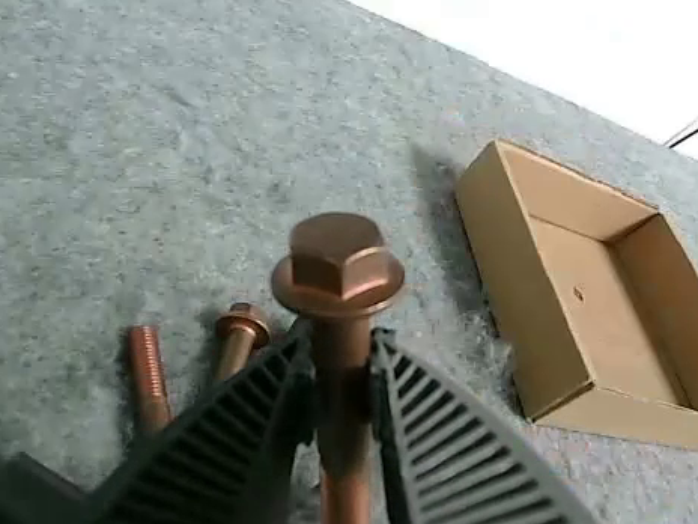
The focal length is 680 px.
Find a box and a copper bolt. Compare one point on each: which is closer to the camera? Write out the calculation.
Box: pixel (504, 261), depth ≈ 34.4 cm
Copper bolt: pixel (337, 273), depth ≈ 10.7 cm
Comparison: 10.7 < 34.4
Closer: copper bolt
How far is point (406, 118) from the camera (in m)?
0.433
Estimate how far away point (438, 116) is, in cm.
46.0
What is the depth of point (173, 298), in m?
0.241
